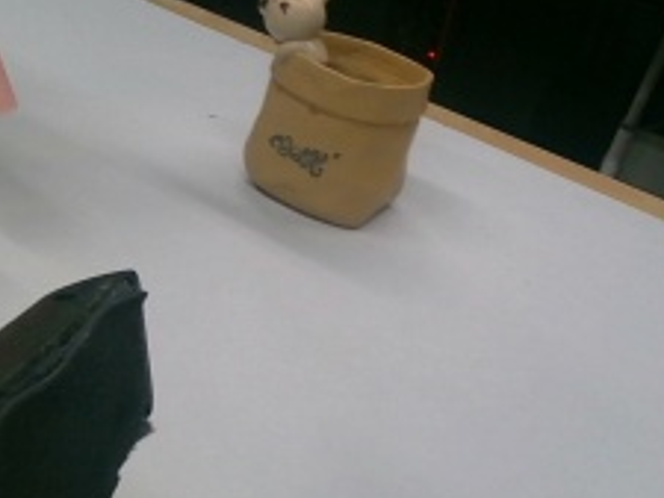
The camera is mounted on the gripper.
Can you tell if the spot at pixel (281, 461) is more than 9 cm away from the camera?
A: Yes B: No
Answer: A
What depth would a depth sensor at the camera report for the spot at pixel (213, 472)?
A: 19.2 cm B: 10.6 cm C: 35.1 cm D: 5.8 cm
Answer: A
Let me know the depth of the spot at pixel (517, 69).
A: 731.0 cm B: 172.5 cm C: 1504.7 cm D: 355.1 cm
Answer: B
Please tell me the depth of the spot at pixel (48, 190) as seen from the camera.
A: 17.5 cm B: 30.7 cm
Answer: B
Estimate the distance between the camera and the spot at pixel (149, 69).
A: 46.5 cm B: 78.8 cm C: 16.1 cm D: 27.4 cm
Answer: A
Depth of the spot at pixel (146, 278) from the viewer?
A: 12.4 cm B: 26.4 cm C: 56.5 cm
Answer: B
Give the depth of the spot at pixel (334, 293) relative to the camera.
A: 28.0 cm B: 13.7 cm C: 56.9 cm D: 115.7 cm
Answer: A
